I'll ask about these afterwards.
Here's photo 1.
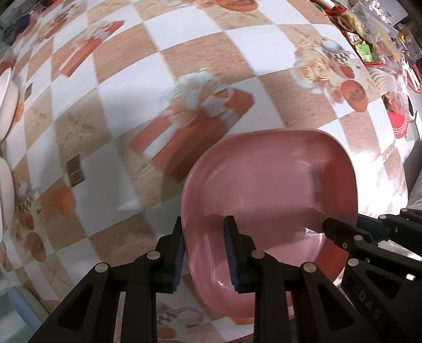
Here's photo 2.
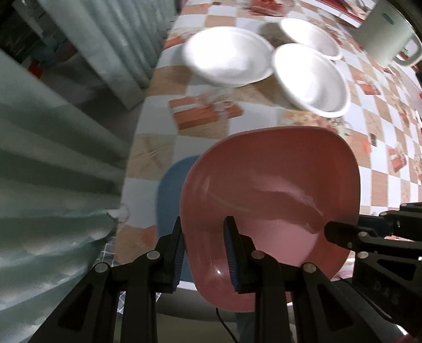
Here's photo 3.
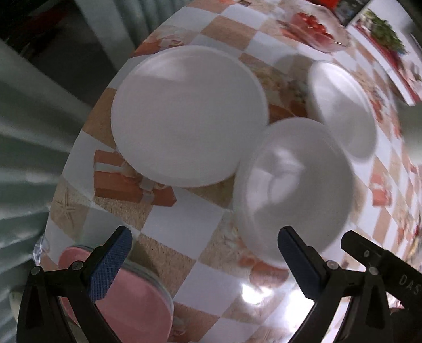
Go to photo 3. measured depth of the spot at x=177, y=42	188 mm
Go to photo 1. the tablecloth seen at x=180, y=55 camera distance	130 mm
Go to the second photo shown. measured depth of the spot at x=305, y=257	132 mm
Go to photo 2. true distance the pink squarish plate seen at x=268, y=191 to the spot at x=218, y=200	41 mm
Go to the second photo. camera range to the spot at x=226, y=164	125 mm
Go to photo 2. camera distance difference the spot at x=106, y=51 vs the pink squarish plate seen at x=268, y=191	287 mm
